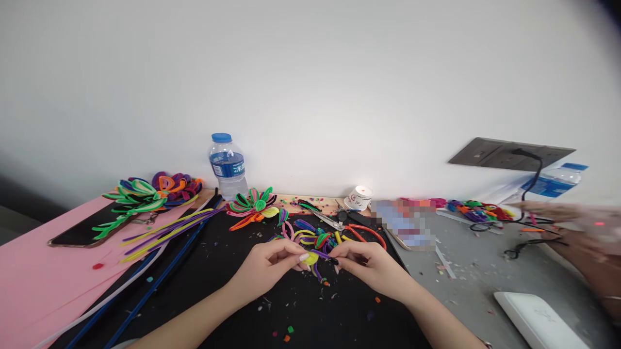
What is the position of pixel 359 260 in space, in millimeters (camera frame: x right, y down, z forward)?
(79, 182, 246)

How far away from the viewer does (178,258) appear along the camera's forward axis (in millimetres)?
269

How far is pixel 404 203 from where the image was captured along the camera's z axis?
1.538 ft

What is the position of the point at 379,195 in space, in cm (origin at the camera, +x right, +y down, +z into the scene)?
(22.5, 9.0, 50.0)

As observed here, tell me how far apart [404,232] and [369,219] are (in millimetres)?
90

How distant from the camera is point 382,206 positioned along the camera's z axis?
0.516 metres

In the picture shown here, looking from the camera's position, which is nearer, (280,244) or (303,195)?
(280,244)

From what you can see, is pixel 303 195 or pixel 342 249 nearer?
pixel 342 249

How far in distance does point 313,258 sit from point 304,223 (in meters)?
0.119

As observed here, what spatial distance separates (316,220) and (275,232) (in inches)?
4.00

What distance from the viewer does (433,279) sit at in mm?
285

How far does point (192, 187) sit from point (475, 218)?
0.765 metres

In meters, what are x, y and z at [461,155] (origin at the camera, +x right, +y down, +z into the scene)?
(0.350, -0.061, 0.356)

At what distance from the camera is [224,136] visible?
27.8 centimetres

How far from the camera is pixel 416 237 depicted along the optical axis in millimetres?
363

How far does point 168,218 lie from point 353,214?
43.2cm

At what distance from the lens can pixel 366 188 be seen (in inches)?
16.56

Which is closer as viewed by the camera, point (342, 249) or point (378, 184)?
point (342, 249)

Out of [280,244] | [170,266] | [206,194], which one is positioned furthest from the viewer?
[206,194]

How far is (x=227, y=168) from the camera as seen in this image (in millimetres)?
309

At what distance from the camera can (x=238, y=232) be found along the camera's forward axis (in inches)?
12.97

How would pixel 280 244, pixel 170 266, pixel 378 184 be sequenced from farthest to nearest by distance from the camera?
pixel 378 184
pixel 170 266
pixel 280 244

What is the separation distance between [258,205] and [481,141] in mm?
507
